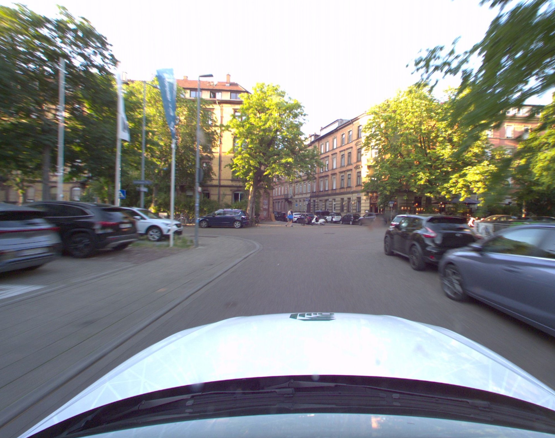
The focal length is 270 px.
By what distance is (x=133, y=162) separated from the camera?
1669 centimetres

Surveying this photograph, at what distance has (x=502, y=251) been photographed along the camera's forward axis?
12.0ft

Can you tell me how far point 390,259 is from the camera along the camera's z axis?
855 centimetres

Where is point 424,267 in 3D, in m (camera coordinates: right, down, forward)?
(3.87, 1.25, 6.80)

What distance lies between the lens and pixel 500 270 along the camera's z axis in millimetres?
3398

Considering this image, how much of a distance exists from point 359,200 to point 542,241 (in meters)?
37.0

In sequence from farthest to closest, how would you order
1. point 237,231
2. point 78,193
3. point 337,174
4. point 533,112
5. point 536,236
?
point 337,174, point 78,193, point 237,231, point 533,112, point 536,236

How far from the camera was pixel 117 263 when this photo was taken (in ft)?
25.9

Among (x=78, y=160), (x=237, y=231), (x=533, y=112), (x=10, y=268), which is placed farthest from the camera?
(x=237, y=231)

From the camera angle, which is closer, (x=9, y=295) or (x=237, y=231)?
(x=9, y=295)

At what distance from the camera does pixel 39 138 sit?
42.3 feet

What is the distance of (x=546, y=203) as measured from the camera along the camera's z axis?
92.3 ft

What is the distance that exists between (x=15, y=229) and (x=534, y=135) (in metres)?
9.67

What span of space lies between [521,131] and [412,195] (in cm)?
3423

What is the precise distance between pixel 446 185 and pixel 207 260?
23901 millimetres

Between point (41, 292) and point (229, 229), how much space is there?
55.6ft

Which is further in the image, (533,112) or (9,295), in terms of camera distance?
(9,295)

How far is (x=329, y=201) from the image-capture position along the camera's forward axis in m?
47.0

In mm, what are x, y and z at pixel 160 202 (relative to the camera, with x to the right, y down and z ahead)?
(-11603, -1743, 29030)

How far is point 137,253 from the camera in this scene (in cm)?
955

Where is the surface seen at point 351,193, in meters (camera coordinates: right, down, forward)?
(11.38, -3.88, 39.91)

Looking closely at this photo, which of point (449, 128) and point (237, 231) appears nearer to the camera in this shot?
point (449, 128)

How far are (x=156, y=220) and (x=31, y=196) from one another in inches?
1394
